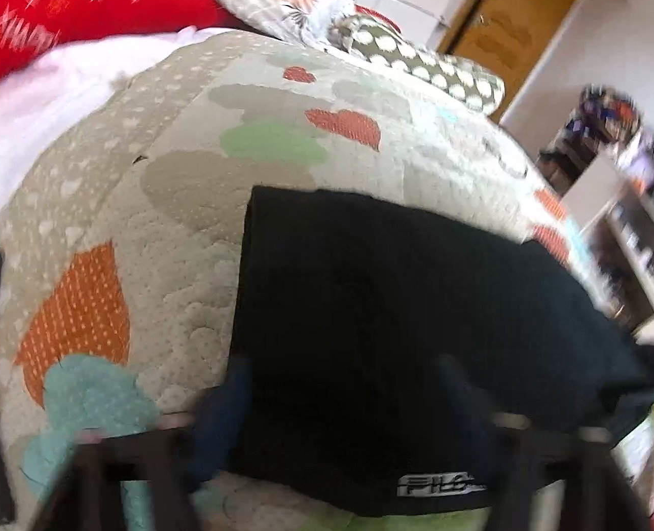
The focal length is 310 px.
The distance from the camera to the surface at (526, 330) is 18.5 centimetres.
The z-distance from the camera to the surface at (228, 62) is 34.7 centimetres.
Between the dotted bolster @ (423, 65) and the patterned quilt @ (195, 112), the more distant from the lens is the dotted bolster.
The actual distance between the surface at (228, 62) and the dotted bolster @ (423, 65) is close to 44.3 centimetres.
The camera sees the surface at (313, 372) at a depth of 12.7 centimetres.
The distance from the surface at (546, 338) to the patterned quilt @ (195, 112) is 36.3 centimetres.
